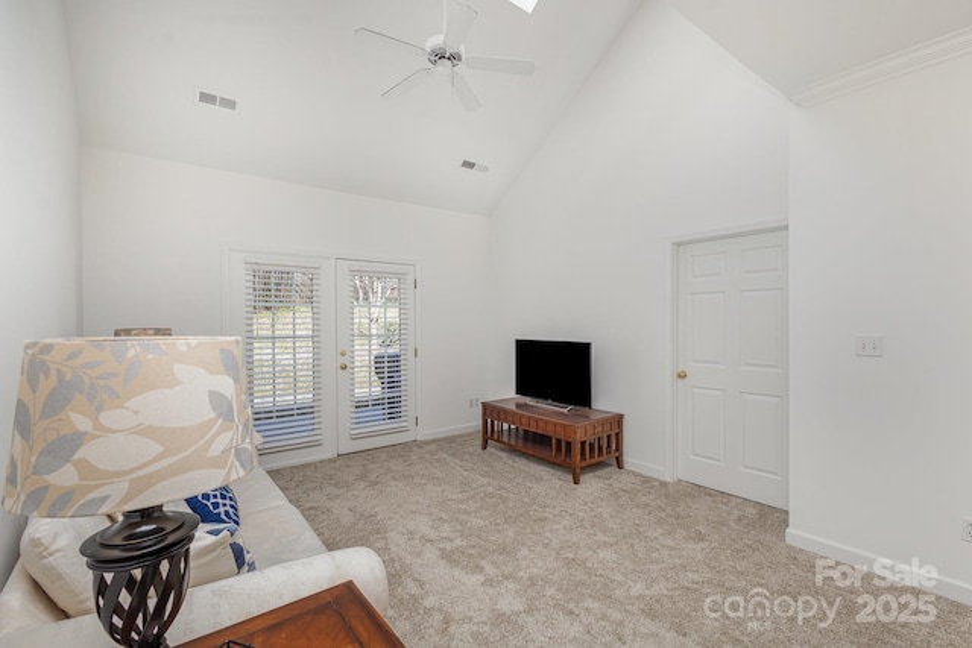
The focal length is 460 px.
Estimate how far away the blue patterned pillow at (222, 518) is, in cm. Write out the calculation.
Edges: (216, 488), (243, 572)
Actual size ≈ 35.9 cm
Size in the image = √((243 - 216)² + (572 - 488)²) = 88 px
Depth = focal length × actual size / size in the image = 460 × 35.9 / 88 = 187.7 cm
